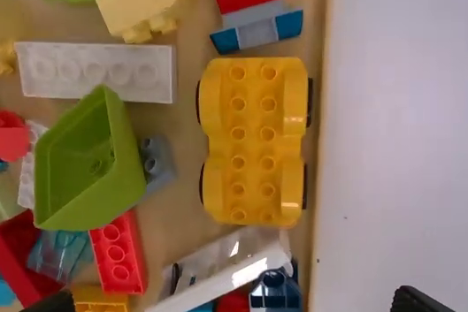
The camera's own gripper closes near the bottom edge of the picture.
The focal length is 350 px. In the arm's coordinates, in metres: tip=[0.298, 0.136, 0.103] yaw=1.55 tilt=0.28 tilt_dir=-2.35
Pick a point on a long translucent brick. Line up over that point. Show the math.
Long translucent brick: at (95, 72)
Going straight down, the gripper lands at: (271, 194)
Error right in the image: about -0.104 m
Error up in the image: about 0.069 m
Image right, in the arm's axes = (cos(yaw), sin(yaw)) = (cos(1.55), sin(1.55)) = (0.021, 1.000)
Image up, in the arm's axes = (-sin(yaw), cos(yaw)) = (-1.000, 0.021)
Move = error right * image right + error up * image up = -0.104 * (0.021, 1.000) + 0.069 * (-1.000, 0.021) = (-0.071, -0.103) m
Target = tip + move = (0.298, 0.136) + (-0.071, -0.103) = (0.227, 0.033) m
Length of the move = sqrt((-0.071)^2 + (-0.103)^2) = 0.125 m
Lined up before moving (within 0.02 m)? 0.125 >= 0.02, so no
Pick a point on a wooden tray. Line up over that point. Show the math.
Wooden tray: at (189, 206)
Going straight down, the gripper lands at: (271, 194)
Error right in the image: about -0.057 m
Error up in the image: about -0.018 m
Image right, in the arm's axes = (cos(yaw), sin(yaw)) = (cos(1.55), sin(1.55)) = (0.021, 1.000)
Image up, in the arm's axes = (-sin(yaw), cos(yaw)) = (-1.000, 0.021)
Move = error right * image right + error up * image up = -0.057 * (0.021, 1.000) + (-0.018) * (-1.000, 0.021) = (0.017, -0.057) m
Target = tip + move = (0.298, 0.136) + (0.017, -0.057) = (0.315, 0.079) m
Length of the move = sqrt(0.017^2 + (-0.057)^2) = 0.059 m
Lined up before moving (within 0.02 m)? 0.059 >= 0.02, so no
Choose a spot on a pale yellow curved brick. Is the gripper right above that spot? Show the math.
Pale yellow curved brick: at (142, 4)
Going straight down, the gripper lands at: (271, 194)
Error right in the image: about -0.063 m
Error up in the image: about 0.099 m
Image right, in the arm's axes = (cos(yaw), sin(yaw)) = (cos(1.55), sin(1.55)) = (0.021, 1.000)
Image up, in the arm's axes = (-sin(yaw), cos(yaw)) = (-1.000, 0.021)
Move = error right * image right + error up * image up = -0.063 * (0.021, 1.000) + 0.099 * (-1.000, 0.021) = (-0.100, -0.061) m
Target = tip + move = (0.298, 0.136) + (-0.100, -0.061) = (0.198, 0.075) m
Length of the move = sqrt((-0.100)^2 + (-0.061)^2) = 0.117 m
Lined up (within 0.02 m)? 0.117 >= 0.02, so no
